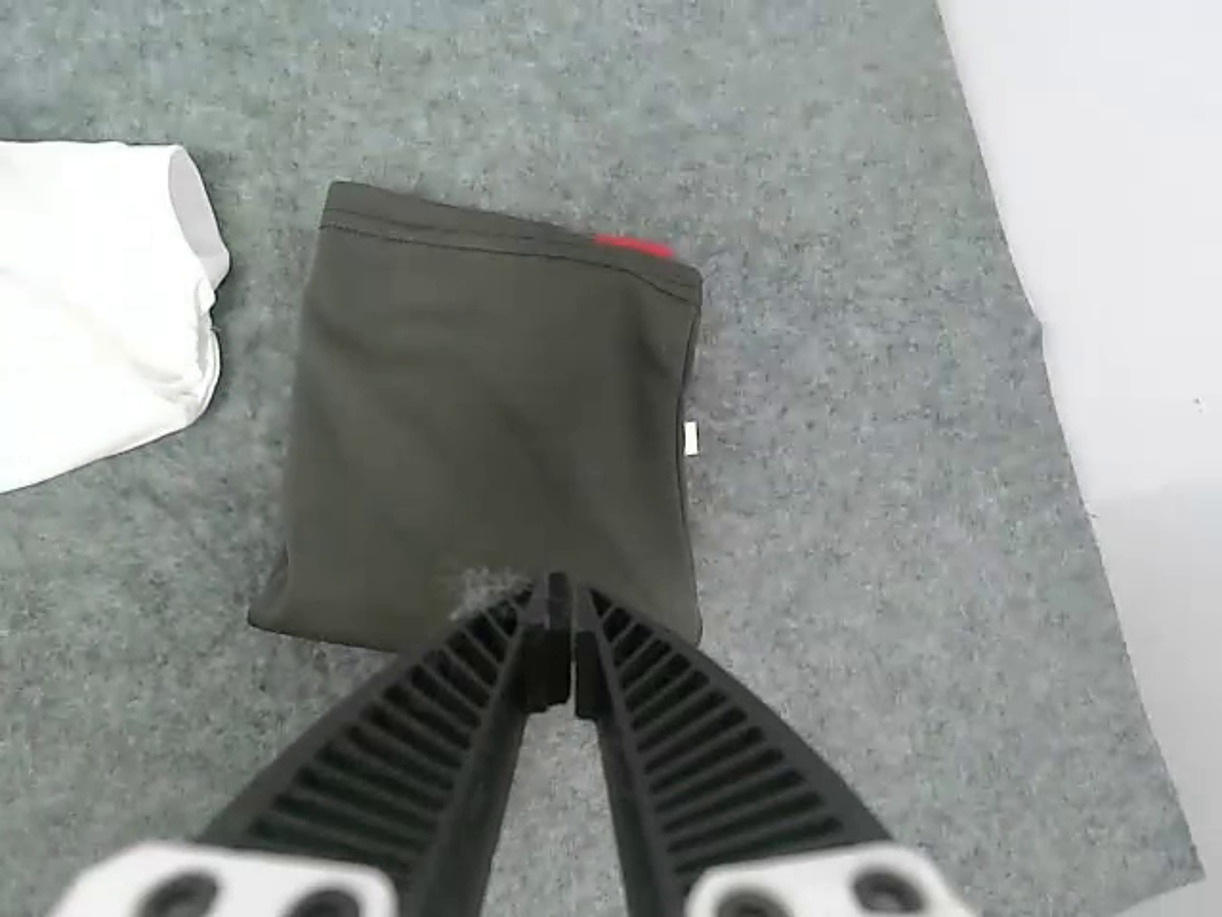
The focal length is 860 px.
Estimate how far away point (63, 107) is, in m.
0.320
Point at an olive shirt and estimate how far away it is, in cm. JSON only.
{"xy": [497, 440], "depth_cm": 31.2}
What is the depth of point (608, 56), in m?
0.415
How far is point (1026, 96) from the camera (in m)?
0.472
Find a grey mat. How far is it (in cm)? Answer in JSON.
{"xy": [860, 478], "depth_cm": 42.1}
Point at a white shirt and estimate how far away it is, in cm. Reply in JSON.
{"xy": [98, 306], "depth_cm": 31.1}
